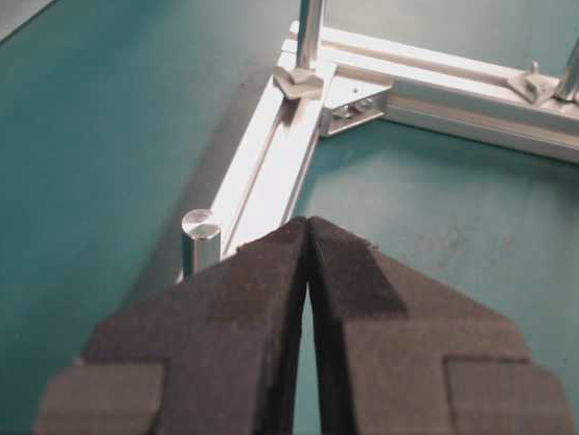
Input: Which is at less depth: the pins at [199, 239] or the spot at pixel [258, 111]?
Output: the pins at [199, 239]
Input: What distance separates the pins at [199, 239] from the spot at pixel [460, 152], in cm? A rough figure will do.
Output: 21 centimetres
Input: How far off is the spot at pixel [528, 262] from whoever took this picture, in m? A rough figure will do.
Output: 0.31 metres
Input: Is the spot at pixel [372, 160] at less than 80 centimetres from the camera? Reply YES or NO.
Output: YES
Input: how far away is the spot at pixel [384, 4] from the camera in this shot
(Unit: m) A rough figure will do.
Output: 0.45 metres
